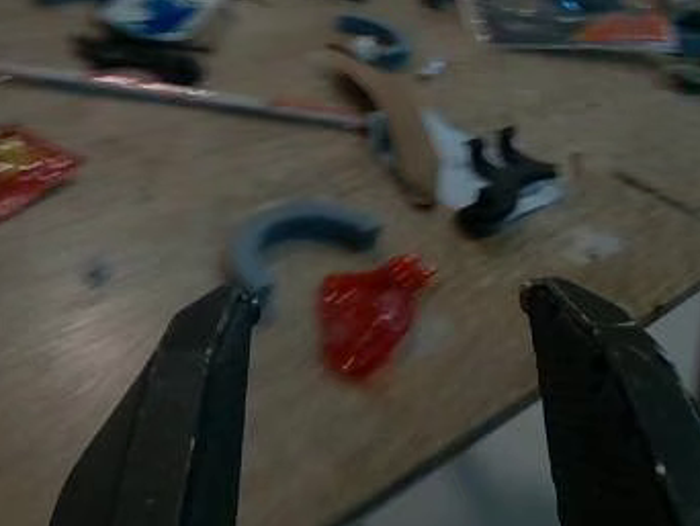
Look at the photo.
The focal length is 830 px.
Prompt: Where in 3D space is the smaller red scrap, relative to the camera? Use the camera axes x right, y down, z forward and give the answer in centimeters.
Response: (1.2, 3.6, 28.1)

